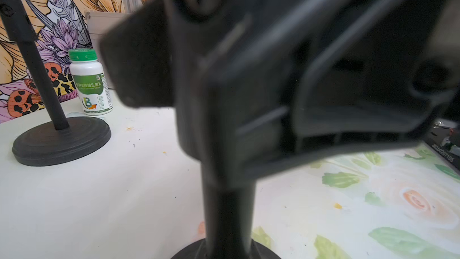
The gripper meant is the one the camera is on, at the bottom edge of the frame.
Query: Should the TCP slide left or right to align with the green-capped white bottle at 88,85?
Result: Left.
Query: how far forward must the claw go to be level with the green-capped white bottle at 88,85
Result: About 0.294 m.
